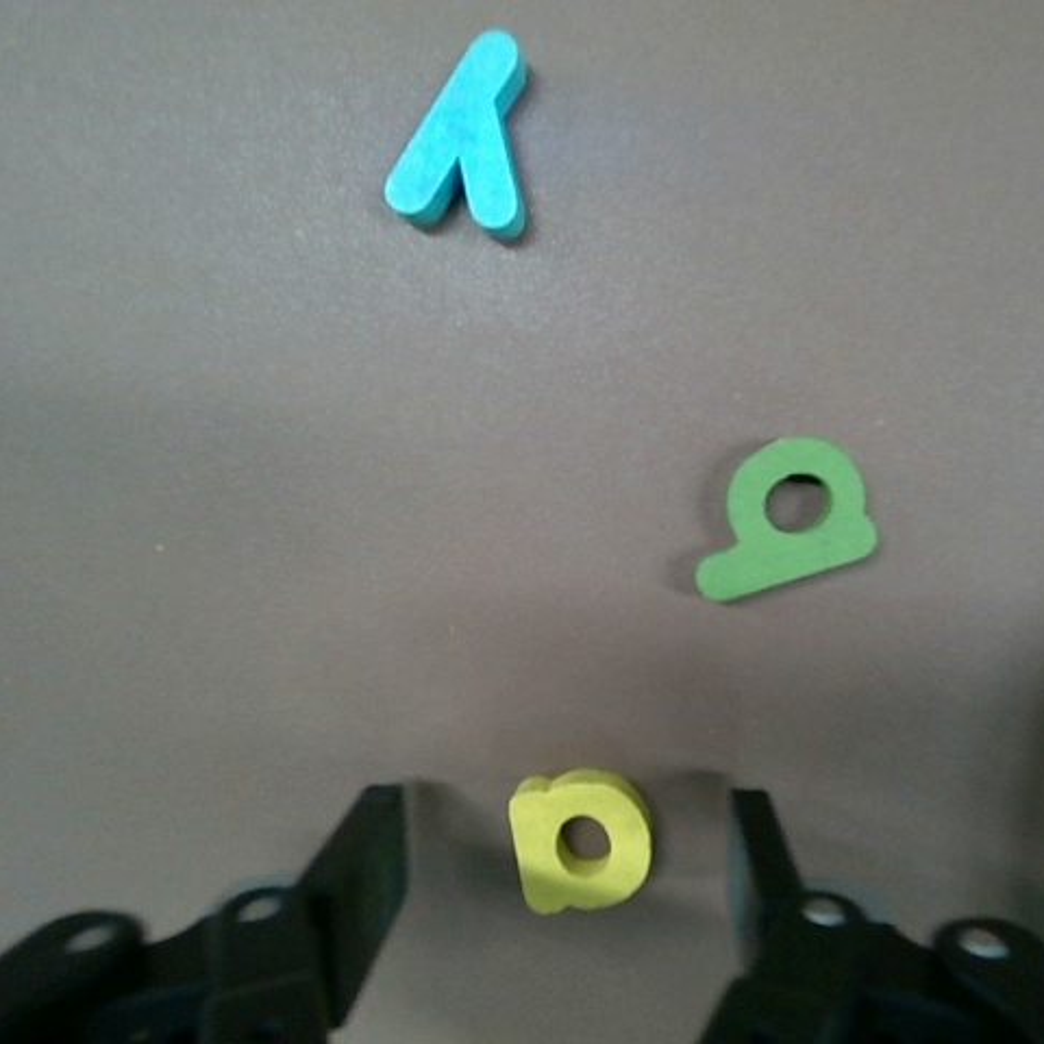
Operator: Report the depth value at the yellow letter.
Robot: 155 mm
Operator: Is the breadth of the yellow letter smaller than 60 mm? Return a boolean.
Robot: true
